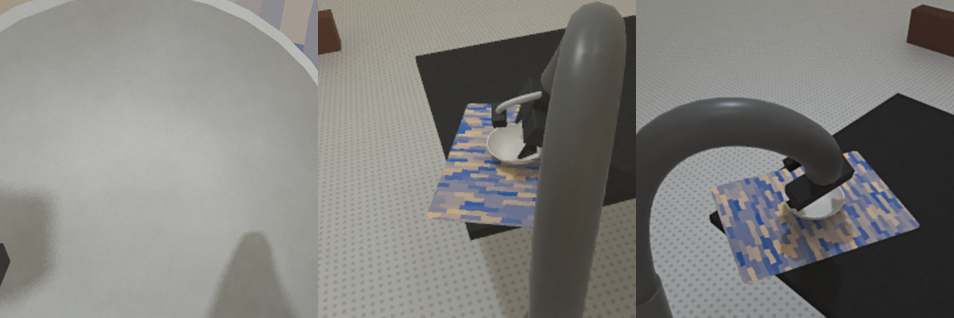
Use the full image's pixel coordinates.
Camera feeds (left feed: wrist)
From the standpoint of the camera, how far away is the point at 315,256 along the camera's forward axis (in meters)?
0.116

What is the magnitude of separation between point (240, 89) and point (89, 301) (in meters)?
0.095

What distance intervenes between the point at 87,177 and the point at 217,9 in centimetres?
6.8

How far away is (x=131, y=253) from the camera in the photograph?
0.116 m

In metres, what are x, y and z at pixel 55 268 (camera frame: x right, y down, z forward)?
(-0.038, 0.040, 0.108)

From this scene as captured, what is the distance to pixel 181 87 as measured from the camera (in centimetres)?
10.6

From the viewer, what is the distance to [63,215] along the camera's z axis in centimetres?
10.6

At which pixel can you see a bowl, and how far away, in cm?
[119, 168], 11.1 cm

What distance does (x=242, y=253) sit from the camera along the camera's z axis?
12.6 cm

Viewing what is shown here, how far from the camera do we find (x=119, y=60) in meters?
0.095

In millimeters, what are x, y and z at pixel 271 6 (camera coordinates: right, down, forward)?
(46, -62, 125)

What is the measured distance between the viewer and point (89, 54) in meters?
0.089

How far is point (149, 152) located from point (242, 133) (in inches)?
1.41

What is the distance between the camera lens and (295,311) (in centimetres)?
11.6
